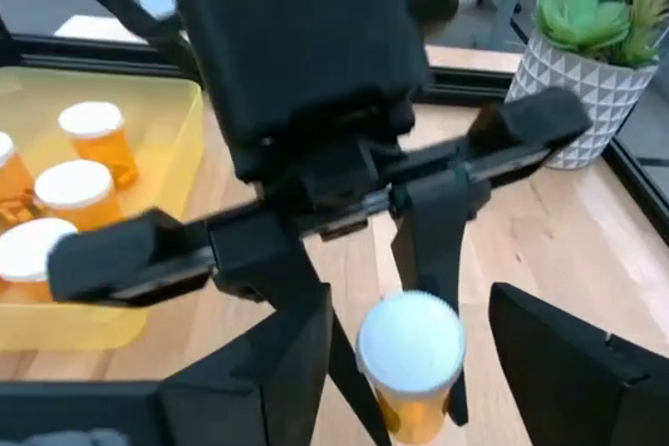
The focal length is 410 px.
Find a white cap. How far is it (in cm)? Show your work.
Location: (21, 249)
Endpoints: (8, 280), (46, 219)
Apparent size = sqrt((46 - 8)**2 + (280 - 219)**2) = 72 px
Physical size ~ 4.3 cm
Depth = focal length * physical size / apparent size = 410 * 4.3 / 72 = 24.5 cm
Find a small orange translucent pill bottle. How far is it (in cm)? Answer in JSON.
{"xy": [90, 119], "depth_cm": 33.1}
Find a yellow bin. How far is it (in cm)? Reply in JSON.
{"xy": [19, 96], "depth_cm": 37.5}
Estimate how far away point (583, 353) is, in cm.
6.6
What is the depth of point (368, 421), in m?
0.131
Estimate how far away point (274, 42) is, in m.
0.083
